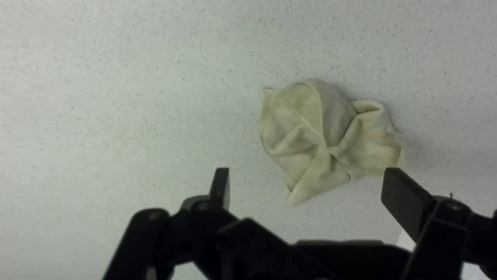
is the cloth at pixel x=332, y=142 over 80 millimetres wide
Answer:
Yes
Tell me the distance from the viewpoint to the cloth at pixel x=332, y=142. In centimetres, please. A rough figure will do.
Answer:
33
